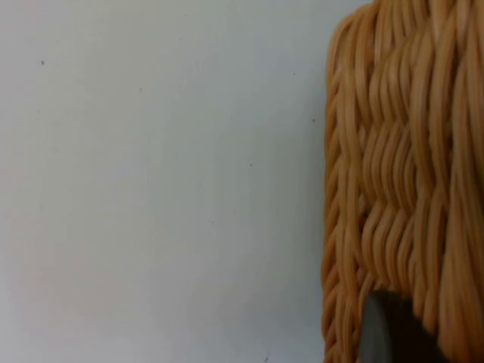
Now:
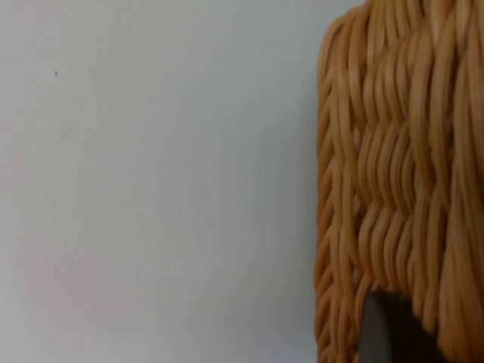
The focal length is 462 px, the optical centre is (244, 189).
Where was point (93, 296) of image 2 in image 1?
[89, 294]
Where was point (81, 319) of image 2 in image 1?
[77, 317]
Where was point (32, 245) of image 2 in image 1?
[27, 243]
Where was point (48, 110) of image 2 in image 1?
[43, 107]
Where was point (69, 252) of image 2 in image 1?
[64, 250]
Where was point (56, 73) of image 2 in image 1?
[51, 69]
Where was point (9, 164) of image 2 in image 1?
[4, 161]
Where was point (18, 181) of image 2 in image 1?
[13, 179]
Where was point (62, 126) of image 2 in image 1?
[57, 123]
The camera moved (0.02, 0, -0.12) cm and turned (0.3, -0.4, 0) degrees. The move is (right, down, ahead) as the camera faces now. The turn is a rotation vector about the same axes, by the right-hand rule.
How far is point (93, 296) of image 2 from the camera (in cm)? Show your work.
In image 1: (89, 294)
Lens distortion: small
With the camera's turn undone = (89, 294) rotated by (-0.3, 0.4, 0) degrees = (92, 296)
Parallax in x = 92 − 93 = -1 px, too small to triangulate
Depth by eye ≈ 19.2 cm
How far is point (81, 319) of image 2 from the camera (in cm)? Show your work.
In image 1: (77, 317)
Lens distortion: small
With the camera's turn undone = (77, 317) rotated by (-0.3, 0.4, 0) degrees = (80, 319)
Parallax in x = 80 − 81 = -1 px, too small to triangulate
Depth by eye ≈ 19.0 cm
